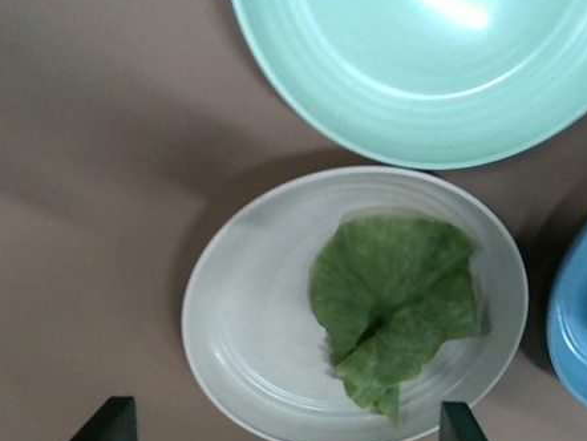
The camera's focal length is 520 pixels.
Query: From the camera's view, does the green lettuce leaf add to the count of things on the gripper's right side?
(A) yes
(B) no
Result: (A) yes
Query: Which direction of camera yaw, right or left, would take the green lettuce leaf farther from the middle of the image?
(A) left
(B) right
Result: (A) left
